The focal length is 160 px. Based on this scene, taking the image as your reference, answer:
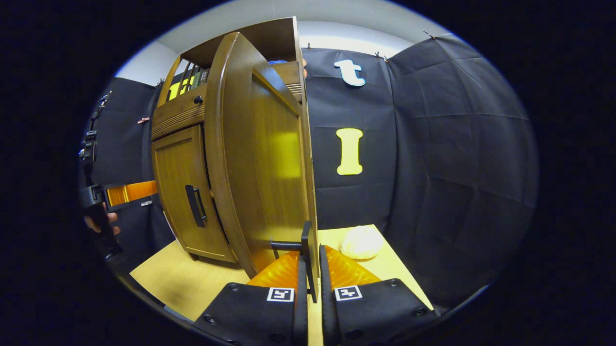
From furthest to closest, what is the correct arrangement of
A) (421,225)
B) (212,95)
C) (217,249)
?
(421,225) > (217,249) > (212,95)

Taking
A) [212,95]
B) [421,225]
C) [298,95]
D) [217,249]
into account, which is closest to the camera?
[212,95]

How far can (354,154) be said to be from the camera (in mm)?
942

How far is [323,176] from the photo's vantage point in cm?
94.3

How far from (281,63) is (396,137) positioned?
0.95 metres

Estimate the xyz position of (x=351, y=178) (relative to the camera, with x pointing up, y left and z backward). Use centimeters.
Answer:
(-4.0, -27.7, -97.0)

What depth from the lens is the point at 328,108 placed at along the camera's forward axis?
0.87 meters

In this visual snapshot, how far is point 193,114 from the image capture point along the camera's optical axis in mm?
331

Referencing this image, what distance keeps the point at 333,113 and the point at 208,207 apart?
2.809 ft

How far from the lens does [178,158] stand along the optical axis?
0.35 m

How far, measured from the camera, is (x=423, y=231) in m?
0.73

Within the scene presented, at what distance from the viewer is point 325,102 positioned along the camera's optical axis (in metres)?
0.86

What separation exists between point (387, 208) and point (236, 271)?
108.4cm

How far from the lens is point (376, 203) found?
1.03 m

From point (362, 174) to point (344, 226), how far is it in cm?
44.2

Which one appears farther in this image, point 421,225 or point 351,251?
point 421,225

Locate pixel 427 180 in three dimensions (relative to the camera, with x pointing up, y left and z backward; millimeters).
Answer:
(-42, -715, -727)

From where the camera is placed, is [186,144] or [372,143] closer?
[186,144]

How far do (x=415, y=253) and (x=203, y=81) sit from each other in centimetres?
172.9

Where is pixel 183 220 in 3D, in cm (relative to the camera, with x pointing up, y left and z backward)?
(-19.0, 44.7, -39.8)

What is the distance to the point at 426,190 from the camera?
738 millimetres

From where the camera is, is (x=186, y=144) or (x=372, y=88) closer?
(x=186, y=144)

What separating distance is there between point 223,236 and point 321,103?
91.6 centimetres
